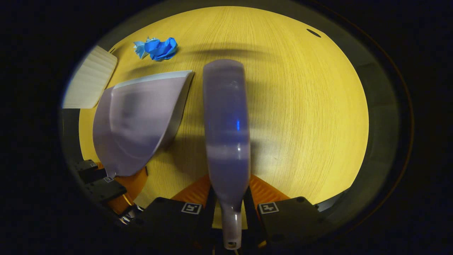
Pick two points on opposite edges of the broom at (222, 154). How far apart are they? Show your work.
Physical span ≈ 3.6 cm
Edge pixels: (207, 156), (250, 153)
Apparent span = √((250 − 207)² + (156 − 153)²) = 43 px
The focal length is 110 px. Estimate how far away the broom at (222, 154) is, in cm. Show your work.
Distance = focal length × physical span / apparent span = 110 × 3.6 / 43 = 9.2 cm
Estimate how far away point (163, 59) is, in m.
0.133
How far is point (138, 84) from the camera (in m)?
0.139
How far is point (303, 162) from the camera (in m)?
0.129
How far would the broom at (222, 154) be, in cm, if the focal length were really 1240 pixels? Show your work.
Distance = focal length × physical span / apparent span = 1240 × 3.6 / 43 = 103.8 cm
